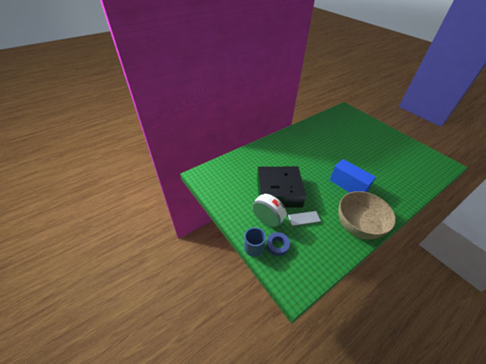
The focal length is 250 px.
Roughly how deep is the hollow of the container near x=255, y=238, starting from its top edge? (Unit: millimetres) Approximately 50 millimeters.
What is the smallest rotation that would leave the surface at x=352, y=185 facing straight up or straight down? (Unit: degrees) Approximately 90 degrees.
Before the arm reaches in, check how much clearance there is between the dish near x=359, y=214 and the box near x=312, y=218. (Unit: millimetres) Approximately 48 millimeters.
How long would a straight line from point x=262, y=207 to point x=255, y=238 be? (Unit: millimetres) Approximately 80 millimeters.
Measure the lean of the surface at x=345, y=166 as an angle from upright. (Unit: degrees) Approximately 89 degrees.
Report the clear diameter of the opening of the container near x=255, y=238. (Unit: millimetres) Approximately 43 millimeters.
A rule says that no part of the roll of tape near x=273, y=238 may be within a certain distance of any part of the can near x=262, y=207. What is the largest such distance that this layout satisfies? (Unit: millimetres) Approximately 15 millimeters.
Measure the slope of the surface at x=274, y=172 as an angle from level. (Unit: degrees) Approximately 0 degrees.
